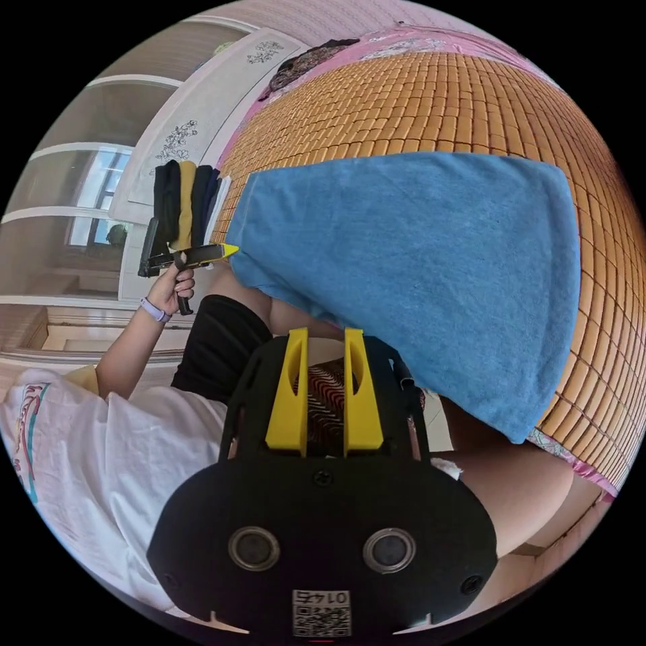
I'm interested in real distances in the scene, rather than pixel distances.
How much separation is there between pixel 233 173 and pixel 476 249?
31.26 inches

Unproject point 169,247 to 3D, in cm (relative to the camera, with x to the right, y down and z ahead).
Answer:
(-51.7, -27.6, 46.7)

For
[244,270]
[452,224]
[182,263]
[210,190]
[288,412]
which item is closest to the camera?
[288,412]

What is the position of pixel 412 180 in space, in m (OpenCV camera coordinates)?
(0.095, -0.161, 0.153)

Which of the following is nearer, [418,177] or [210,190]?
[418,177]

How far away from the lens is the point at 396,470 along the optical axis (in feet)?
0.14

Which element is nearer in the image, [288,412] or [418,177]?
[288,412]

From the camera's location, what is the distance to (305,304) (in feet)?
0.88

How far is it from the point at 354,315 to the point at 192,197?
63.9 centimetres

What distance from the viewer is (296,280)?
256mm

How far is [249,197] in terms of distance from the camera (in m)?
0.30

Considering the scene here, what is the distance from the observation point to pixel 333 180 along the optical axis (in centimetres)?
20.8

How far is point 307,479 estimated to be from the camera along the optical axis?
0.142 ft

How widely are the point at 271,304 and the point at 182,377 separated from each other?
23.6cm

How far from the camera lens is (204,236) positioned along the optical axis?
1.768 ft

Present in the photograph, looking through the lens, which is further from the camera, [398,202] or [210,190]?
[210,190]

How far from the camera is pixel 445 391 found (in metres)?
0.15

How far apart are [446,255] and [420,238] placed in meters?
0.03

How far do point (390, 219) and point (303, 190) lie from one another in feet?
0.50

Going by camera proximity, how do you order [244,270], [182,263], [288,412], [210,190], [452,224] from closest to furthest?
[288,412], [452,224], [182,263], [244,270], [210,190]

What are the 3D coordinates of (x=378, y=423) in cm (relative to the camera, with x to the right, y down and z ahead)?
(2.0, 3.5, 6.4)

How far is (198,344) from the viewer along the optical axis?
12.04 inches

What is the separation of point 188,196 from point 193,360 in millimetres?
516
